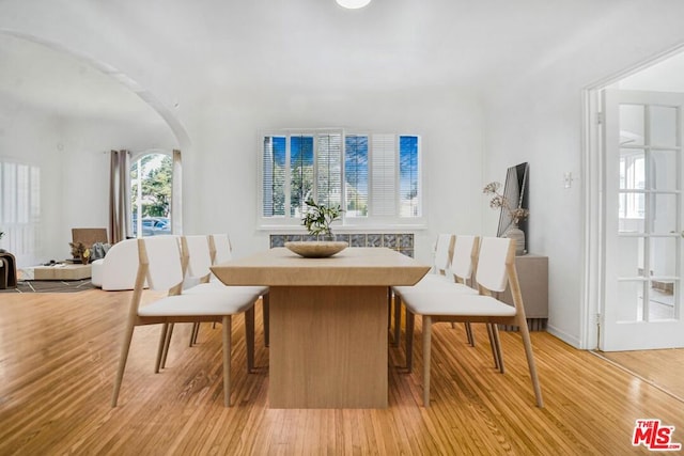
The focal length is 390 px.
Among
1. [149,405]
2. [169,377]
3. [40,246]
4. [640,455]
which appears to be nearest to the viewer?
[640,455]

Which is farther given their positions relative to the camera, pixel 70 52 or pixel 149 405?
pixel 70 52

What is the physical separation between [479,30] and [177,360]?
3.36 metres

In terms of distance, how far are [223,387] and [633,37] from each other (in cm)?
325

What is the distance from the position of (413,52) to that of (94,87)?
477cm

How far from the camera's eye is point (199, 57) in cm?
370

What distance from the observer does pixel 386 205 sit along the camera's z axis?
494 cm

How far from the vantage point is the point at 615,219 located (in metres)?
2.87

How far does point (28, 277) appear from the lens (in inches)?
255

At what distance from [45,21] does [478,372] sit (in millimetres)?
3456

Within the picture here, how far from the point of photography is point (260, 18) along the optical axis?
2961mm

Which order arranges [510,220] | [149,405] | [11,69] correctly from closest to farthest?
[149,405]
[510,220]
[11,69]

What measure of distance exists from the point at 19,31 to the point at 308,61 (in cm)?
223

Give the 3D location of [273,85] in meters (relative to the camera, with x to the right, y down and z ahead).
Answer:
(-0.79, -1.63, 4.46)

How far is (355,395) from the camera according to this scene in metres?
1.93

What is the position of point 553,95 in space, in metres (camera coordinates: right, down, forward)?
(1.81, -1.14, 3.33)

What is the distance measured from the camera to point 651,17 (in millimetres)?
2354

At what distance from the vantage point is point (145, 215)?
30.1 feet

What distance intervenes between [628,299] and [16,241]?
9436 millimetres

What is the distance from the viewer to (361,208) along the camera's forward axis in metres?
4.94

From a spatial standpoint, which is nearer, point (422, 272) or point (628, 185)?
point (422, 272)

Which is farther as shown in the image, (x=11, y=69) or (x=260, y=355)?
(x=11, y=69)

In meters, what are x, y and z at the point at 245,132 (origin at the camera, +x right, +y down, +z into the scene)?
(-1.23, -1.21, 4.94)
